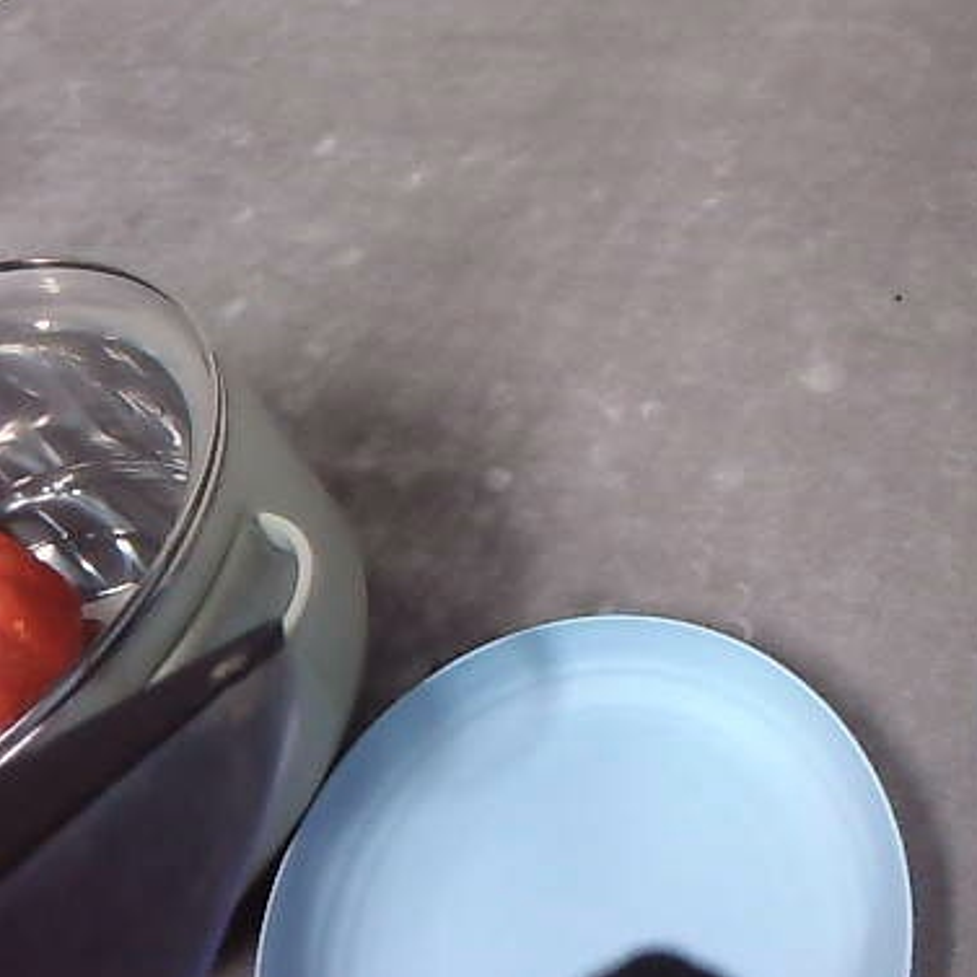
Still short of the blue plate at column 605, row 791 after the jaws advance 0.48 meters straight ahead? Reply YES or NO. NO
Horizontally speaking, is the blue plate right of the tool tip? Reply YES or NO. NO
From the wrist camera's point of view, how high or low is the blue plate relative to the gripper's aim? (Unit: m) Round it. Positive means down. 0.19
